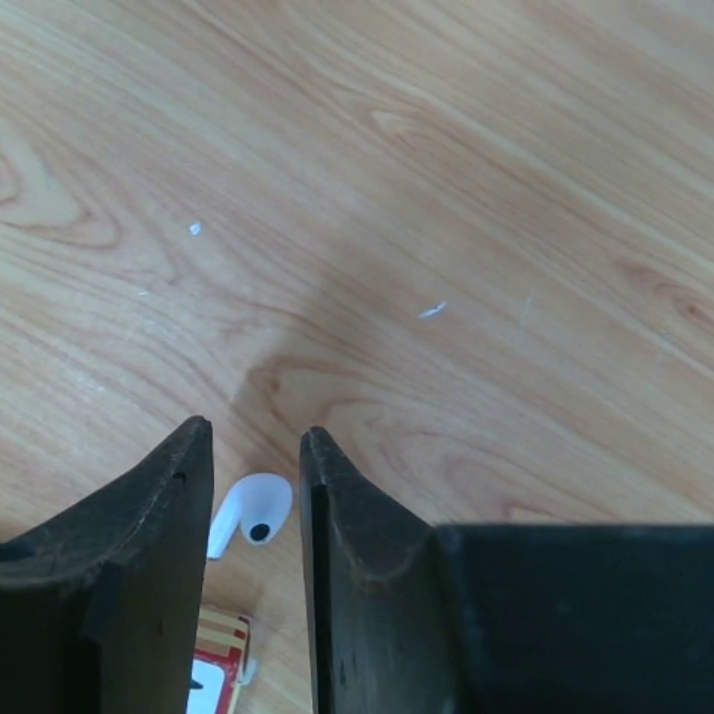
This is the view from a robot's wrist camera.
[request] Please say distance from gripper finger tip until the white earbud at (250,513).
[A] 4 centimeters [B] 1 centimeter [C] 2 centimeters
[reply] [A] 4 centimeters
